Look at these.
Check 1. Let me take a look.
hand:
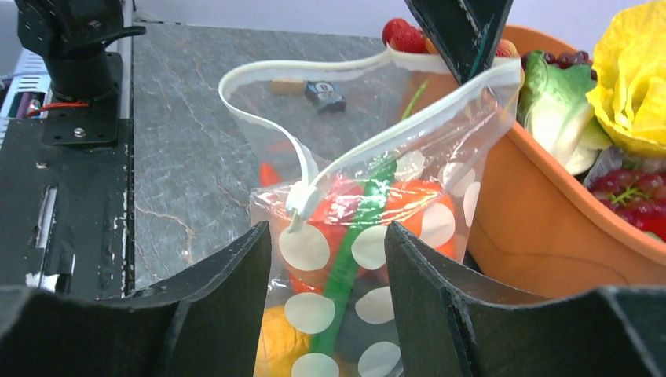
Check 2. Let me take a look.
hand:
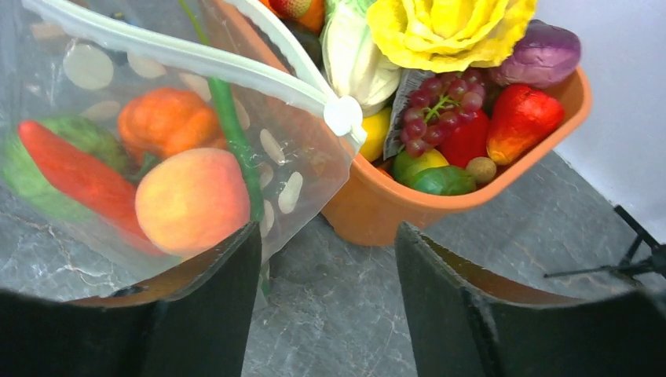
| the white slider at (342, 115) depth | 143 millimeters |
